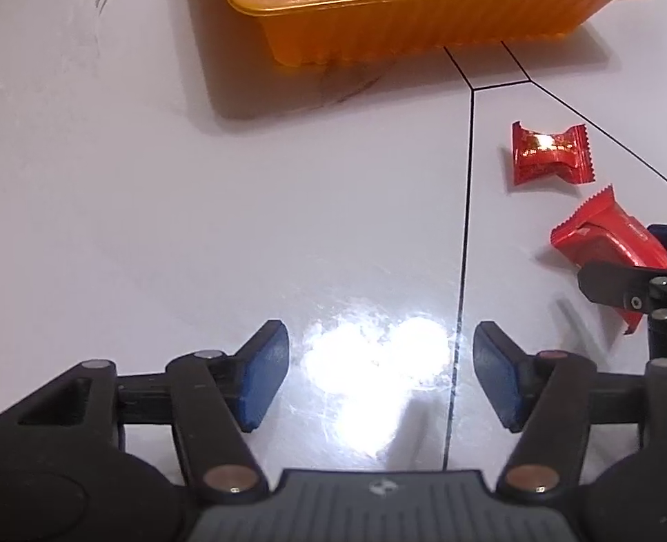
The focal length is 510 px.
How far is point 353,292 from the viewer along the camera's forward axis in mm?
226

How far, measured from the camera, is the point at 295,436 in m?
0.20

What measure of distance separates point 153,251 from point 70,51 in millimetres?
158

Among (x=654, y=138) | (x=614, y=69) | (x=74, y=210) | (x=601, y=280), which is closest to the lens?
(x=601, y=280)

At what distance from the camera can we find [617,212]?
0.714 ft

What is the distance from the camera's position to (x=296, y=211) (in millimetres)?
240

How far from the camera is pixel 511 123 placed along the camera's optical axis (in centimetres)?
27.6

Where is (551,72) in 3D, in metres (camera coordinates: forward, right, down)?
(0.299, 0.143, -0.129)

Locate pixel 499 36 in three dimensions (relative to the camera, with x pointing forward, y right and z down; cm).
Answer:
(30.0, 10.8, -15.3)

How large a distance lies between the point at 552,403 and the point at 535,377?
20mm

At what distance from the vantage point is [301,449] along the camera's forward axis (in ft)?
0.64

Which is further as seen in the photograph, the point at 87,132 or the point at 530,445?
the point at 87,132

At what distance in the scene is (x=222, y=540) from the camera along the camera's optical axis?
5.4 centimetres

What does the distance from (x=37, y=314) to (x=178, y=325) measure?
6.9cm

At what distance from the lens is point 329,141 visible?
25.8cm

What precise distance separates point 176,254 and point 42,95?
141mm

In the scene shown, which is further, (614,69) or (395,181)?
(614,69)
